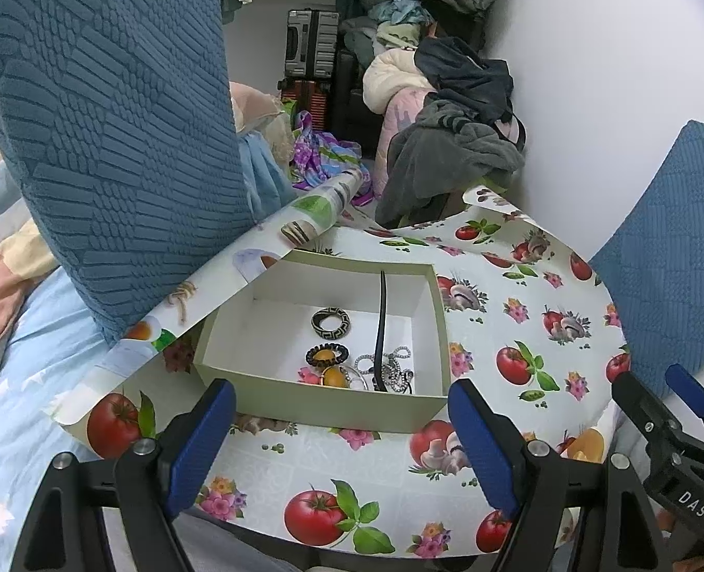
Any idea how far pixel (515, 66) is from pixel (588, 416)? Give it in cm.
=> 131.7 cm
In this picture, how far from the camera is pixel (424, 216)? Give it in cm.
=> 104.3 cm
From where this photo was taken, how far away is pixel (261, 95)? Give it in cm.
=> 54.8 cm
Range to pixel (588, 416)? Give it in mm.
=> 382 mm
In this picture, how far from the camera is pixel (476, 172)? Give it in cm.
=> 78.2 cm
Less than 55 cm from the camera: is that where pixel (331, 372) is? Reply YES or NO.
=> YES
